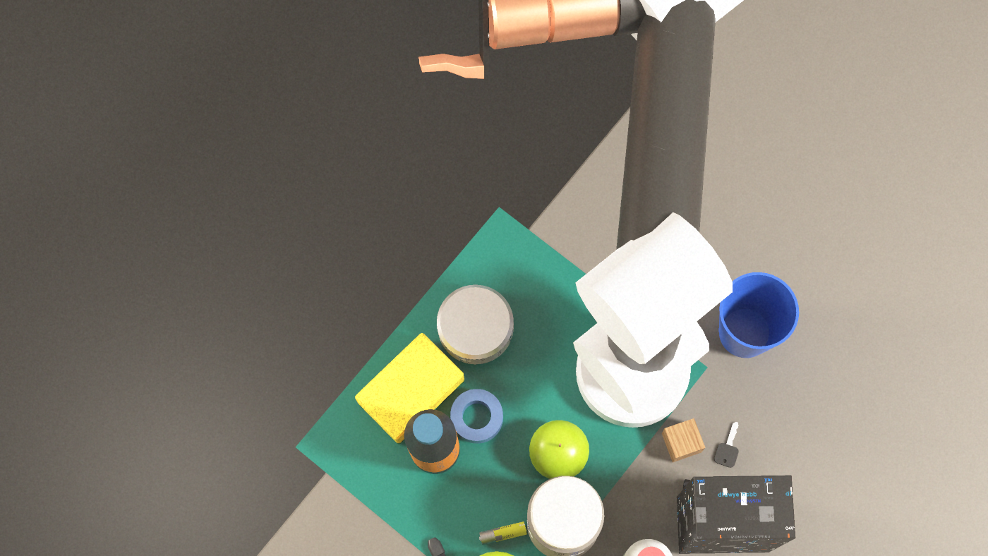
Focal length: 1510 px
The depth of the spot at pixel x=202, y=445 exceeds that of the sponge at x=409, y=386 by 0.9 metres.
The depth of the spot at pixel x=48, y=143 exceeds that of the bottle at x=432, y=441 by 1.1 metres.
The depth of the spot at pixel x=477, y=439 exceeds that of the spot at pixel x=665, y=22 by 0.2 metres.
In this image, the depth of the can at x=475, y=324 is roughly 1.7 metres.
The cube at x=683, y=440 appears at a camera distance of 1.6 metres.
